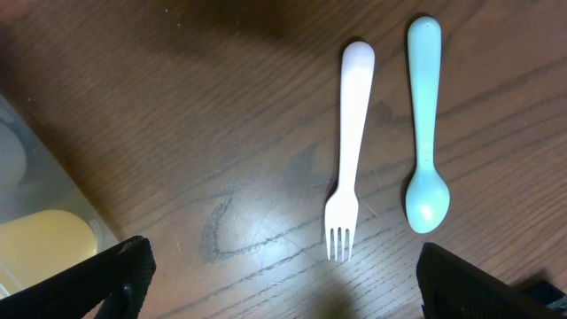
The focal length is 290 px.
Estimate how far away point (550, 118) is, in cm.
20.8
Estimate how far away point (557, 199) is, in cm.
22.4
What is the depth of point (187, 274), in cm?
23.8
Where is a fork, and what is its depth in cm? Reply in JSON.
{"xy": [357, 69], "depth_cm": 19.2}
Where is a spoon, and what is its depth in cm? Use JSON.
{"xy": [428, 198], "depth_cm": 21.2}
